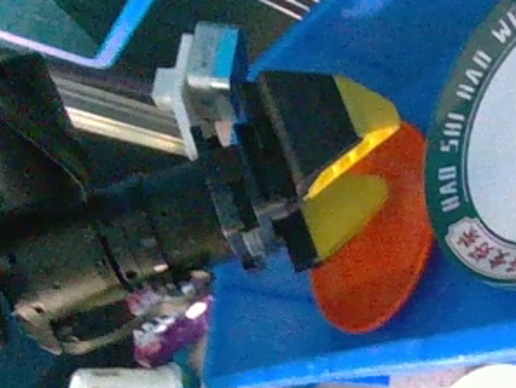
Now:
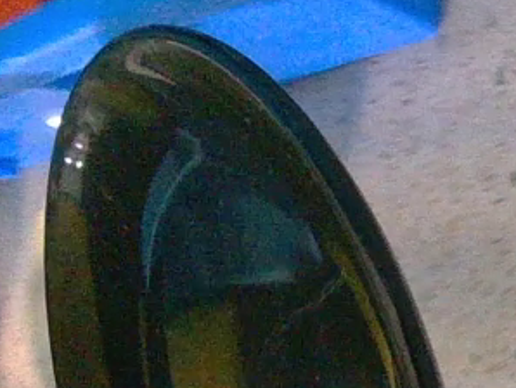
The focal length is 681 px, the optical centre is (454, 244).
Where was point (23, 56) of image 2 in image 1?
[467, 355]
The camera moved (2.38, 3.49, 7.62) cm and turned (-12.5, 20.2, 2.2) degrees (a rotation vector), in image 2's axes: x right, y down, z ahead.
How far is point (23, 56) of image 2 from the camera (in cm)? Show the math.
Match in image 1: (467, 355)
Lens distortion: too large to triangulate
Estimated depth ≈ 16.7 cm
